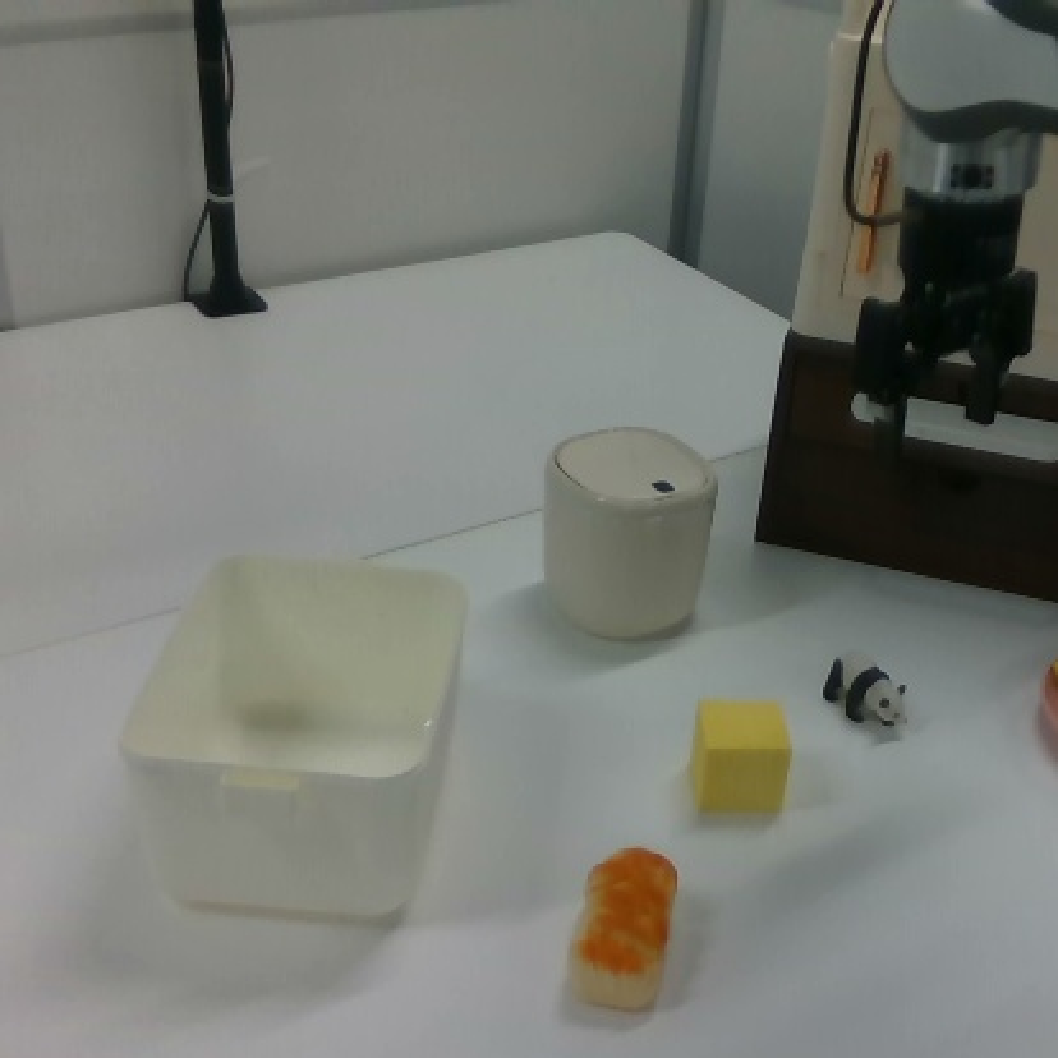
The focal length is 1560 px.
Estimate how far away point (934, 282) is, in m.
0.98
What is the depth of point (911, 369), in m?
1.00
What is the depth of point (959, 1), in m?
0.78
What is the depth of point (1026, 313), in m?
1.05
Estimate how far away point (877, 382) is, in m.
0.98
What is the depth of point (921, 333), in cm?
99.7
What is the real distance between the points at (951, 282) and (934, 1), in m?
0.22
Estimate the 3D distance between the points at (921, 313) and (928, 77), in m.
0.21
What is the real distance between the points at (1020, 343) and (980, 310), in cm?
6.5
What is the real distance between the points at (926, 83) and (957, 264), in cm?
17.9
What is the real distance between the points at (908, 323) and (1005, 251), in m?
0.07
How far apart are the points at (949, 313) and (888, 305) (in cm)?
4.8
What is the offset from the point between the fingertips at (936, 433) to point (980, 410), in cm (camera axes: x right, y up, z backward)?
3.4, 1.8, -2.0
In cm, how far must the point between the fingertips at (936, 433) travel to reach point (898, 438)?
5.2
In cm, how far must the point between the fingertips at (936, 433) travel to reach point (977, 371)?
5.4
